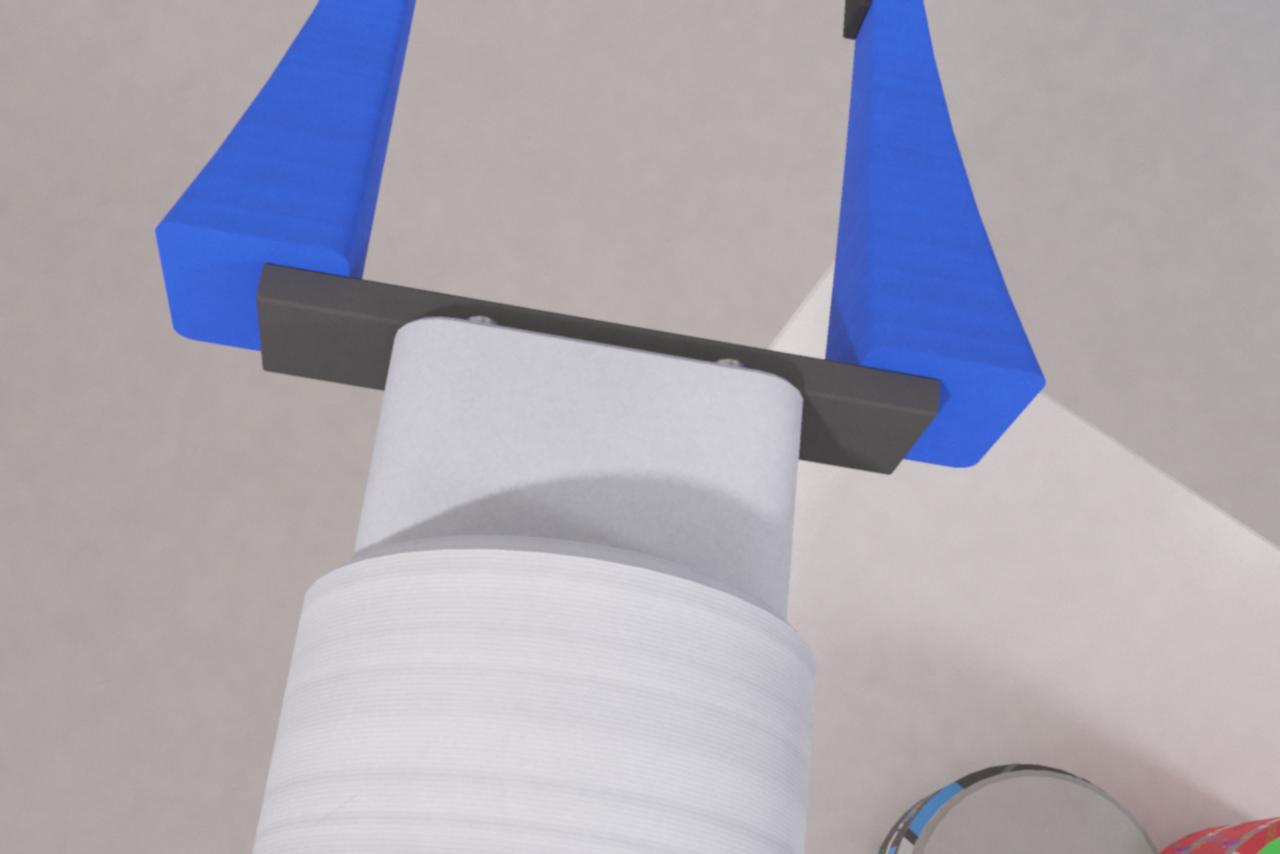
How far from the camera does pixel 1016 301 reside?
1551mm

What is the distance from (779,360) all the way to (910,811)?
363mm

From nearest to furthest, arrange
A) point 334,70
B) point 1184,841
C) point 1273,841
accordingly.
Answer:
point 334,70 < point 1273,841 < point 1184,841

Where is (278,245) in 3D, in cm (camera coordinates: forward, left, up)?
(22.4, 4.8, 2.4)

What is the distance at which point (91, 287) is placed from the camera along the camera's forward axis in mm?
1595

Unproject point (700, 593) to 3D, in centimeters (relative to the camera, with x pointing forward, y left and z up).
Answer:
(19.7, -0.7, -1.9)

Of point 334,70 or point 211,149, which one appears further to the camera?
point 211,149

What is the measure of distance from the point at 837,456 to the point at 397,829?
0.096 metres

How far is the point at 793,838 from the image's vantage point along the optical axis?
0.659 ft

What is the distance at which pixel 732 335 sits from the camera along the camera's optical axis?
5.099ft

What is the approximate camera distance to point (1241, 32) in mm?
1614

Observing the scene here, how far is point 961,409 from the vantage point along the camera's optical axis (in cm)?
24.5

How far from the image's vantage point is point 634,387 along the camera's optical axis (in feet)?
0.732

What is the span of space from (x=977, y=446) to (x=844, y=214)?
0.137ft

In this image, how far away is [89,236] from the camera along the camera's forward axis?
161.0 cm

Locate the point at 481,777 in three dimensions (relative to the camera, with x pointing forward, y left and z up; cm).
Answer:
(18.2, 1.7, -3.8)

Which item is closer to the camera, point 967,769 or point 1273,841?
point 1273,841

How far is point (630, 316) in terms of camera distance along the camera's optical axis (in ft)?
5.130

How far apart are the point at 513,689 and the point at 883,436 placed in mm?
79

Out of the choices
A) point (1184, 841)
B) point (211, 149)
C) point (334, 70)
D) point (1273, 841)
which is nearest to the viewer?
point (334, 70)

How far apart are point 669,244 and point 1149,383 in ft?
1.489

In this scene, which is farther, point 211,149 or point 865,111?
point 211,149
